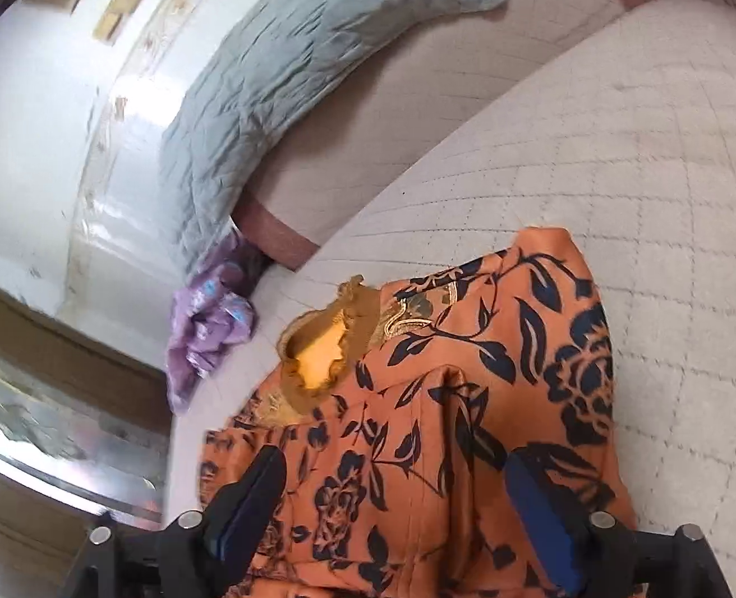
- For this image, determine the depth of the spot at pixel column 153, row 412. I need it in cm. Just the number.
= 107.9
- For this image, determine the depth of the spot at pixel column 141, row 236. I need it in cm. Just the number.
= 90.9
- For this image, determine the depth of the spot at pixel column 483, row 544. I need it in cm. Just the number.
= 11.8
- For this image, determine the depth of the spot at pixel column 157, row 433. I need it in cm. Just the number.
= 104.4
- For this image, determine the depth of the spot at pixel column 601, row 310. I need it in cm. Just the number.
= 13.7
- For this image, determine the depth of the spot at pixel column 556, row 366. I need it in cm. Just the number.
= 14.0
